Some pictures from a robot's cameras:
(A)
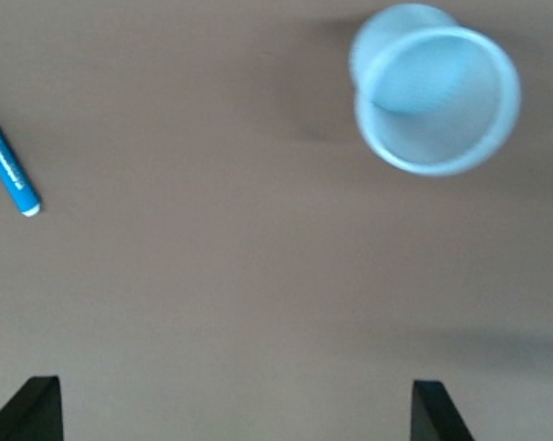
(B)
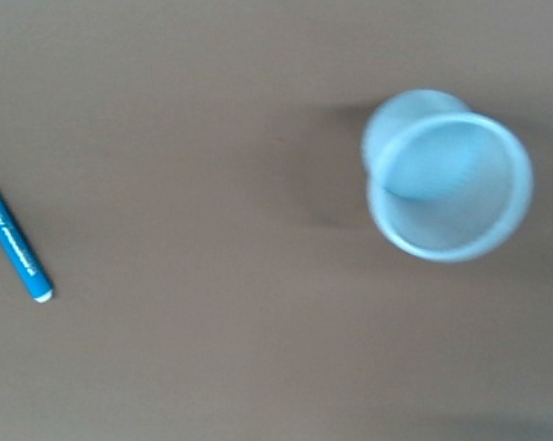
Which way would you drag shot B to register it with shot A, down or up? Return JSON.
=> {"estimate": "up"}
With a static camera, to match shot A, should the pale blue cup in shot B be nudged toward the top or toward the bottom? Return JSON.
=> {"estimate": "toward the top"}
